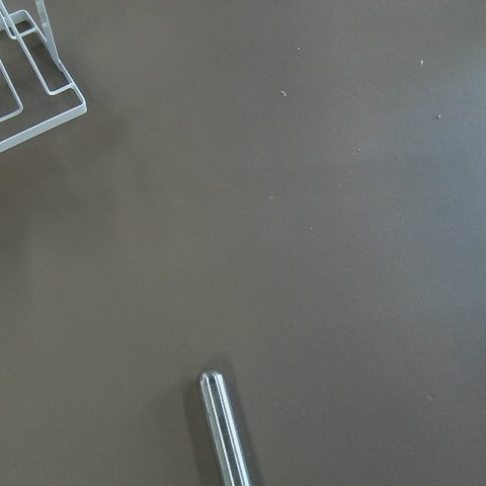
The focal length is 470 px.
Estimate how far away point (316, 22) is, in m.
0.54
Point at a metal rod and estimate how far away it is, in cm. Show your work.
Pixel: (221, 419)
Endpoints: (211, 432), (236, 426)
Size in the image = √((236 − 211)² + (432 − 426)²) = 26 px
True size ≈ 2.2 cm
Depth = focal length × true size / size in the image = 470 × 2.2 / 26 = 39.8 cm
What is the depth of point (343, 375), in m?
0.43
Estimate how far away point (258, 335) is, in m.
0.43
